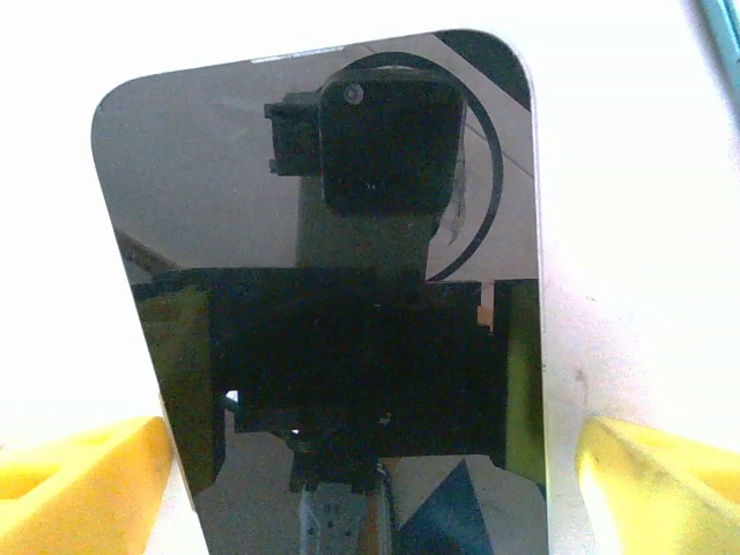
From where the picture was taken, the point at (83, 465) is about 7.1 centimeters away.
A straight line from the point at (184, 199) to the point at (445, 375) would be 6.1 centimeters long.
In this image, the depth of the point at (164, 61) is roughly 7.8 centimeters.
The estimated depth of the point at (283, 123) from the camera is 8.1 centimeters.
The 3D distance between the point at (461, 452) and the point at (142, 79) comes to 9.6 centimeters.
